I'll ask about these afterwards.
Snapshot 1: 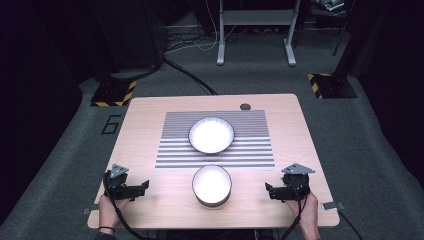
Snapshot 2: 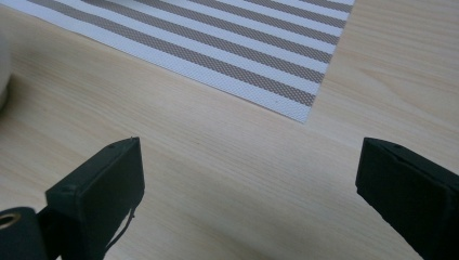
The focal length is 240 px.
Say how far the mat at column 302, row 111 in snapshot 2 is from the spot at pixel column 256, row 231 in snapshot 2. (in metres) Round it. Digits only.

0.08

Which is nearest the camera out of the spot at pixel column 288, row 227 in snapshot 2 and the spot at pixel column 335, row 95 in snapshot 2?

spot at pixel column 288, row 227 in snapshot 2

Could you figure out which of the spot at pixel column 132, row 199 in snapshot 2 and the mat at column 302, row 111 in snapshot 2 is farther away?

mat at column 302, row 111 in snapshot 2

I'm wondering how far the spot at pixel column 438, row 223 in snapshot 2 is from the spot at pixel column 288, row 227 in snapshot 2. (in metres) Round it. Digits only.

0.08

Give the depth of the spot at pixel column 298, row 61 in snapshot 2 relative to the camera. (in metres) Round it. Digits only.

0.19

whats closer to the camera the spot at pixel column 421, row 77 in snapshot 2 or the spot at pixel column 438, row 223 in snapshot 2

spot at pixel column 438, row 223 in snapshot 2

